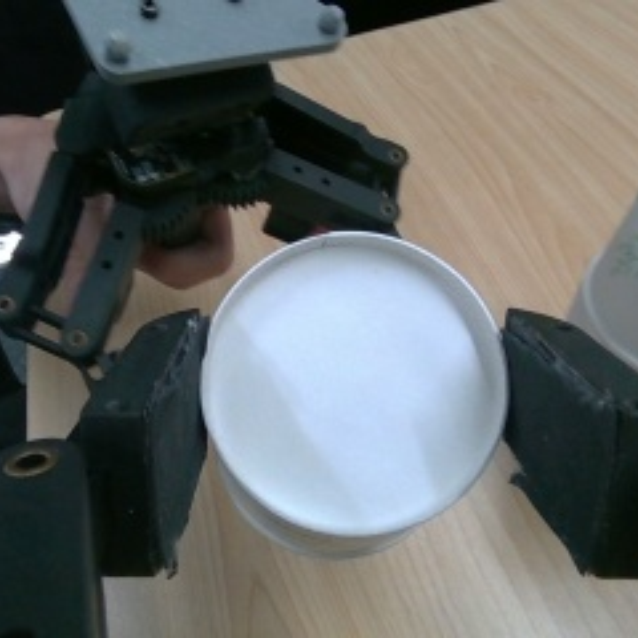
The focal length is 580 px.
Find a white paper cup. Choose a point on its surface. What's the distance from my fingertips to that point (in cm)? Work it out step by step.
Where the fingertips would meet: at (347, 352), depth ~ 11.2 cm
White paper cup: at (354, 365), depth ~ 9.7 cm
Forward = object depth - fingertip depth = 9.7 - 11.2 = -1.5 cm
Right of the fingertips ~ 0.0 cm
Down from the fingertips ~ 0.1 cm
Total distance = sqrt(forward**2 + right**2 + down**2) = sqrt((-1.5)**2 + 0.0**2 + 0.1**2) = 1.5 cm
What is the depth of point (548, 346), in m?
0.09
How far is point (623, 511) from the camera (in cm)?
7.3
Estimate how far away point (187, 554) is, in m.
0.26
